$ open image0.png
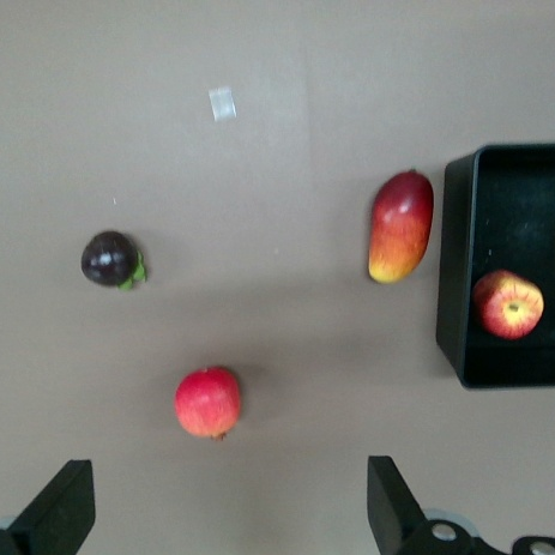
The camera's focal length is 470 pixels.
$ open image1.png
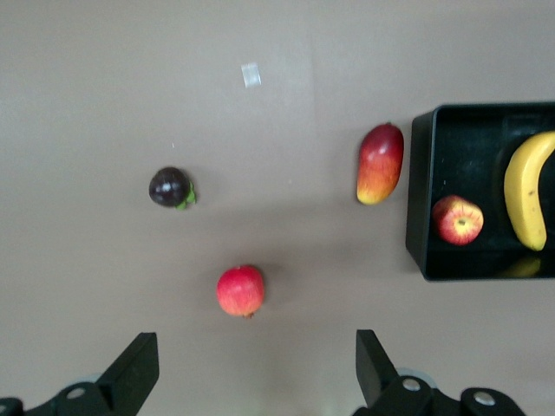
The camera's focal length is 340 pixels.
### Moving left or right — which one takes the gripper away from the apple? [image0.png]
Left.

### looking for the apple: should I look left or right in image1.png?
Right.

